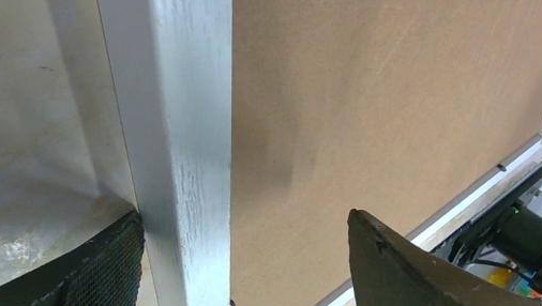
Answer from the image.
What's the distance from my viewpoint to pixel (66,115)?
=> The depth of pixel (66,115) is 11 cm.
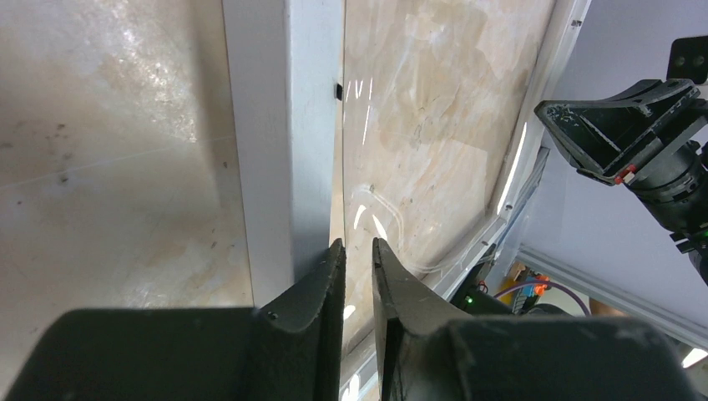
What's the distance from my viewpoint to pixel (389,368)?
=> The depth of pixel (389,368) is 8 cm.
